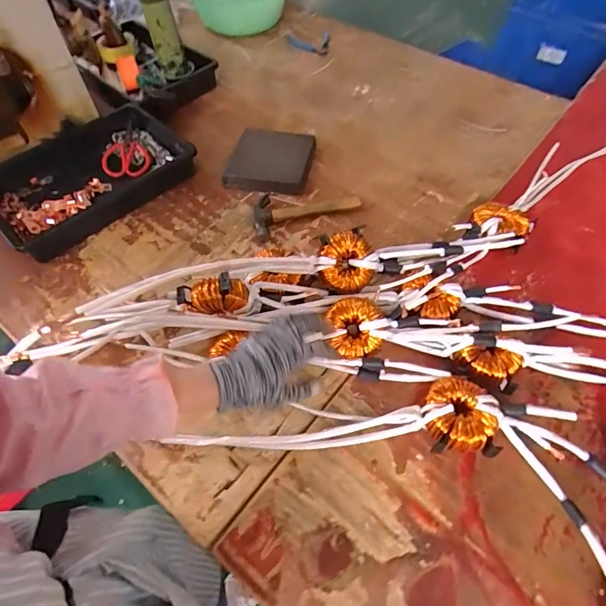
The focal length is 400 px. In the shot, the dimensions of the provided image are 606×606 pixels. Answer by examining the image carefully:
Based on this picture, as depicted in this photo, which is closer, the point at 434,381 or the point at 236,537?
the point at 236,537

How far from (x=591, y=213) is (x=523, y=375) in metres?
0.393

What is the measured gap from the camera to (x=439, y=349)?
596 millimetres

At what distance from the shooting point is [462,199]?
0.775 metres

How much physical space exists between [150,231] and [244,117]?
17.18 inches

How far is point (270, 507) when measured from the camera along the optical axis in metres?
0.502

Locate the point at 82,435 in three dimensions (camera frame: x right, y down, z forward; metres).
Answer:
(-0.194, 0.116, 0.353)

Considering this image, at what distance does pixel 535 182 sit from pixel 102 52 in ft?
3.397

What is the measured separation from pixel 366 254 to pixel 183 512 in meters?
0.434

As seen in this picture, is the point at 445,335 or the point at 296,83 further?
the point at 296,83

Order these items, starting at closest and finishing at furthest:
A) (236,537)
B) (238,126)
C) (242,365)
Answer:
(242,365), (236,537), (238,126)

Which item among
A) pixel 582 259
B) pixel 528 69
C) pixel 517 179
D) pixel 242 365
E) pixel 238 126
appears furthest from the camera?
pixel 528 69

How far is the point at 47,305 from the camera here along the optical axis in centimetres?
66.6

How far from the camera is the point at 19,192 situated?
0.797m

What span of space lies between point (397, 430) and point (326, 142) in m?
0.615

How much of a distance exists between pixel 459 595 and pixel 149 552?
1.206 feet

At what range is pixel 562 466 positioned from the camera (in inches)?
20.59

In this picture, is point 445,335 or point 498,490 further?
point 445,335

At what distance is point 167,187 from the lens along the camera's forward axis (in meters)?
0.796

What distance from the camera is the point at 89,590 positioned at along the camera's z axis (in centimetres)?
33.8

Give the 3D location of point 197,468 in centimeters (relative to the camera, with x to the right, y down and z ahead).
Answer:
(-13.9, 21.7, 52.8)

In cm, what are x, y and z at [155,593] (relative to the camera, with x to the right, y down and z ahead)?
(-14.5, 28.6, 39.5)

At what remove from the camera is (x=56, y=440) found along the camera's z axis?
337 millimetres
